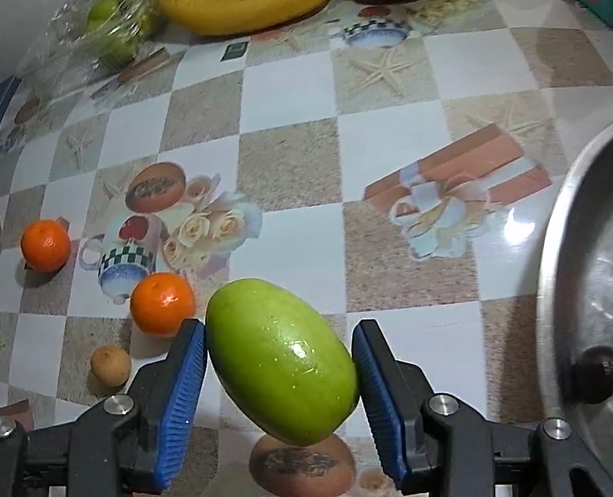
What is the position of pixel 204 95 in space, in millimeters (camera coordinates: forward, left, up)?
(278, 76, 115)

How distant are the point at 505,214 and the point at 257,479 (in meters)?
0.182

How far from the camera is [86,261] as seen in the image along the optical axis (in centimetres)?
25.8

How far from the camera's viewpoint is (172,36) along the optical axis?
337mm

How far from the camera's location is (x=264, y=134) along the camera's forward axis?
24.9 cm

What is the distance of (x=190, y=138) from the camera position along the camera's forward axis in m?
0.267

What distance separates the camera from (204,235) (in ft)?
0.772

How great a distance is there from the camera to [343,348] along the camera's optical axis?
0.359 feet

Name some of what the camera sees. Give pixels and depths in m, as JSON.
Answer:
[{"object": "steel pan", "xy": [597, 196], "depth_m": 0.163}, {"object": "small brown fruit", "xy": [109, 365], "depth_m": 0.199}]

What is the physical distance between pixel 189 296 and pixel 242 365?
114 millimetres

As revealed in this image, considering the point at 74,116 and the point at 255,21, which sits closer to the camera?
the point at 255,21

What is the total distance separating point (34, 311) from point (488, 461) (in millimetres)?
315

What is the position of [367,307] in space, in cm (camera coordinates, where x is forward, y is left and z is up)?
(19.3, -3.0, -2.9)

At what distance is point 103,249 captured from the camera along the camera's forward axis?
257 mm

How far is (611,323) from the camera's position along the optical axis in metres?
0.151

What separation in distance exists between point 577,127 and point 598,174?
4.7 centimetres

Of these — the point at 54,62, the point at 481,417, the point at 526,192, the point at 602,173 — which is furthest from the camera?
the point at 54,62

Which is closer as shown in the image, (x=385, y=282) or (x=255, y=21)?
(x=385, y=282)
